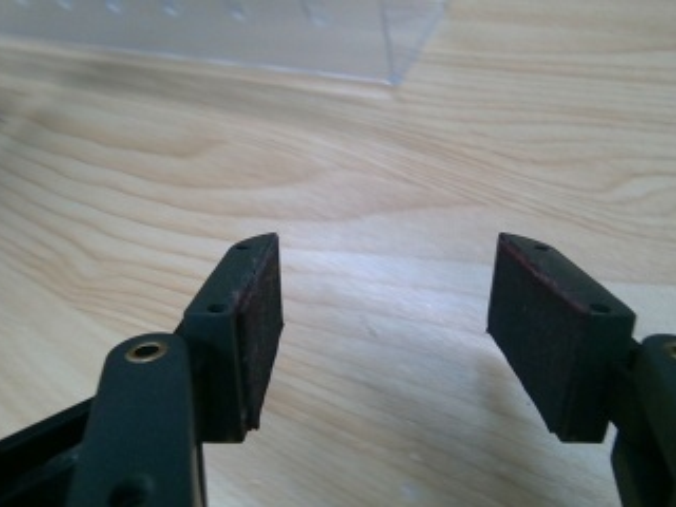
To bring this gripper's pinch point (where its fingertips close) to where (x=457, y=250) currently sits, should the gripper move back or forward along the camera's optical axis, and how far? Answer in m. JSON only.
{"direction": "forward", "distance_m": 0.031}

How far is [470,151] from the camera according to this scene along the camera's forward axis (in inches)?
6.38

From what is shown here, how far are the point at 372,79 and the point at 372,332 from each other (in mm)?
111

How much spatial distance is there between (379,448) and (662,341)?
72mm

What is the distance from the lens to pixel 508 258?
90 mm

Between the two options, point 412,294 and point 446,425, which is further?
point 412,294

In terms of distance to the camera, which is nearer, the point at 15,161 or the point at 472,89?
the point at 472,89

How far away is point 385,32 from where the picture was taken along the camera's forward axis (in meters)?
0.17

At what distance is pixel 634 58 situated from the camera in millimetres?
170

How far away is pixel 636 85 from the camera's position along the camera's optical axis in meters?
0.16

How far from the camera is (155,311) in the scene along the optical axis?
0.15 meters

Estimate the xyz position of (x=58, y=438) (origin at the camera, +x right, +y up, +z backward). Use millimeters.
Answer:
(-39, -26, -63)

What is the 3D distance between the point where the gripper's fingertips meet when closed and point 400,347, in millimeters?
30

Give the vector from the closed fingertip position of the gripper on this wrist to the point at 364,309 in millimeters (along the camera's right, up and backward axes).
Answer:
(-3, -13, -27)

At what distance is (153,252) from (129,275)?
0.037 ft

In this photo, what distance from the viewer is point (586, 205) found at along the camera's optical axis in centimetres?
14.0

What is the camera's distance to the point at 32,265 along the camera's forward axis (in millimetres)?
177

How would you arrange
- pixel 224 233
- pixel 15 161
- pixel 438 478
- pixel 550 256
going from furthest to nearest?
pixel 15 161 → pixel 224 233 → pixel 438 478 → pixel 550 256

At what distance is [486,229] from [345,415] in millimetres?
71

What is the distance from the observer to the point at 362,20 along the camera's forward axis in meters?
0.17

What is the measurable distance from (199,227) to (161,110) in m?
0.08

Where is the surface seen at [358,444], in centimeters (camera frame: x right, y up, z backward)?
(0.5, -4.9, -11.7)

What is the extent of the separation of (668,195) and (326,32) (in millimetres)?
133

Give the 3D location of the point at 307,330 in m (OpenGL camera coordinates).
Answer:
(-0.009, -0.023, -0.137)

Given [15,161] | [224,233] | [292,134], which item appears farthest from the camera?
[15,161]

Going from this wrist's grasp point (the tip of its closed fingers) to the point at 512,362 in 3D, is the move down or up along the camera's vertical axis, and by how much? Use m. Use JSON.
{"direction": "down", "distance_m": 0.021}
